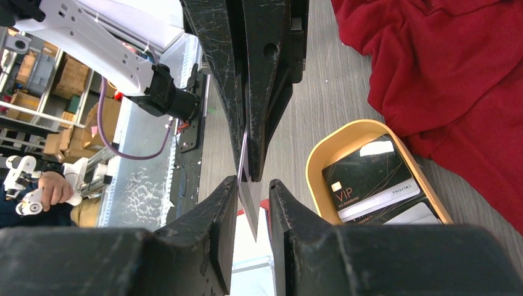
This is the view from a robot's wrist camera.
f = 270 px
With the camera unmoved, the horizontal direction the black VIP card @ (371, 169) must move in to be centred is left.
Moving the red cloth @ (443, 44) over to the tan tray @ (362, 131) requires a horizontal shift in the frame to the left.
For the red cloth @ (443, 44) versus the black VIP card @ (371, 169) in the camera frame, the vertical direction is up.
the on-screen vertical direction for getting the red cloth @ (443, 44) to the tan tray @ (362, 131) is down
